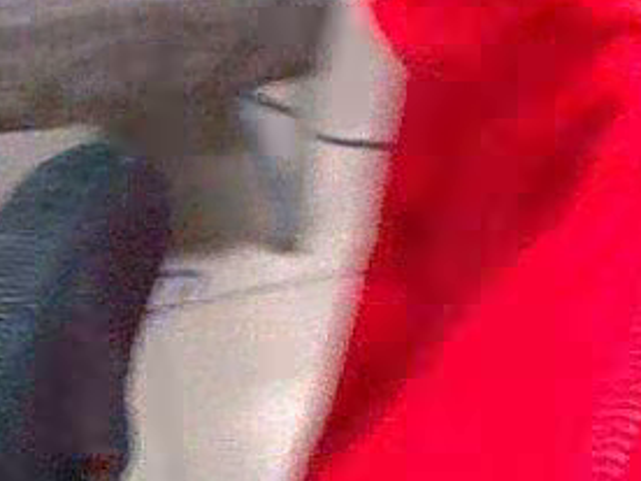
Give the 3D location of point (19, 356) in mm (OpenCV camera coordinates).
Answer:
(-20, 8, 65)

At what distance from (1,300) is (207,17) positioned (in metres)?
0.79

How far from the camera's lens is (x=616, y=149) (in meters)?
0.09

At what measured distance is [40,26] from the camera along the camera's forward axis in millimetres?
788

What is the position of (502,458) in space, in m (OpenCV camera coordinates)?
(0.015, 0.018, 0.081)

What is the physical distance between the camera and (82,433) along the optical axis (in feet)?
0.26

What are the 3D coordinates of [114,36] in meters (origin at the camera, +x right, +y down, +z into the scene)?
(-0.181, -0.179, 0.814)

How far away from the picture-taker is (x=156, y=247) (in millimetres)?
101

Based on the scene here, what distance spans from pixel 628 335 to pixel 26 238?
0.05 metres

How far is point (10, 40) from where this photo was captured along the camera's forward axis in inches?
30.99

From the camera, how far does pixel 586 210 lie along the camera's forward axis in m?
0.09

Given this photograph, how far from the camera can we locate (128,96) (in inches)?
33.94

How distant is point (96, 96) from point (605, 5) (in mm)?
795

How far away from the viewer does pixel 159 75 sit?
33.76 inches

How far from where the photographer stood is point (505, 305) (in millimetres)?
88
